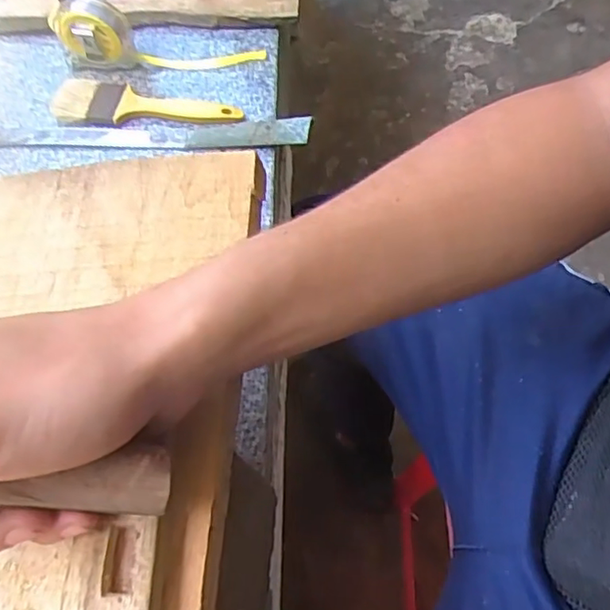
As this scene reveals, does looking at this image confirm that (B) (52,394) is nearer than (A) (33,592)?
Yes

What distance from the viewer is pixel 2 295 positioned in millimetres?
313

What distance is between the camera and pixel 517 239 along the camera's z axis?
27.3 cm

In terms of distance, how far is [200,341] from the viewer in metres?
0.215

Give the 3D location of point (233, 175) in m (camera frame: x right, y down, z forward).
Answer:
(-0.040, -0.072, 0.334)

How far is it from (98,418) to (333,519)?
78.3cm

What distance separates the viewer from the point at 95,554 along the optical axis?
22.7 centimetres

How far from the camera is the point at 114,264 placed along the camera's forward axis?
0.312 m

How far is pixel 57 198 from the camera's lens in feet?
1.111

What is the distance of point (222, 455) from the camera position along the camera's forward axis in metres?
0.266

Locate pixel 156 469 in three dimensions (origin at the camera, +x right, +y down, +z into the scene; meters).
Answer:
(-0.052, 0.057, 0.212)

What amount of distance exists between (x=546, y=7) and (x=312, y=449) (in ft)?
3.909

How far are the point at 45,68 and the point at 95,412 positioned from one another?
1.686 feet

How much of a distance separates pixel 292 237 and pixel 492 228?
0.094 m

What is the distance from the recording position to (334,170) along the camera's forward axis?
4.176 ft

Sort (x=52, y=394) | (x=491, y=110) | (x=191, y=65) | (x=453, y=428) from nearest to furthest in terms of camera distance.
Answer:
(x=52, y=394) → (x=491, y=110) → (x=453, y=428) → (x=191, y=65)

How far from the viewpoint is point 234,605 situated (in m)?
0.313

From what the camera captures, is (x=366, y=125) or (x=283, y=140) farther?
(x=366, y=125)

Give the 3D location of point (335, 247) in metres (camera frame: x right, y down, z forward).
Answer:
(0.013, -0.024, 0.243)

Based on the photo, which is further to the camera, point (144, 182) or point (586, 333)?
point (586, 333)

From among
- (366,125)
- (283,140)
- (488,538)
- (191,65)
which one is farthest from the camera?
(366,125)

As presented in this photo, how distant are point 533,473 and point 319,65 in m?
1.182

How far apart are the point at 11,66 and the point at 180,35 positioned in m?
0.165
